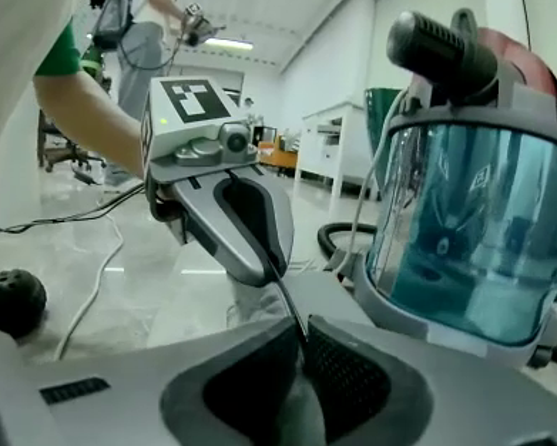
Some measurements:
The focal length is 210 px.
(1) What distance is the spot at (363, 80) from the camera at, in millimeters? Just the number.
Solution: 2026
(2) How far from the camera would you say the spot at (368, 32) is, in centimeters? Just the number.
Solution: 183.1
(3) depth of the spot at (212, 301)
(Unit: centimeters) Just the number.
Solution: 35.3
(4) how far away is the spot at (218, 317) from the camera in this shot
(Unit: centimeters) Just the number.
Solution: 32.0
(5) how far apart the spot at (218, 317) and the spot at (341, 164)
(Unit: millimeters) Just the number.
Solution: 1505
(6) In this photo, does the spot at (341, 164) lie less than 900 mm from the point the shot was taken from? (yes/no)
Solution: no
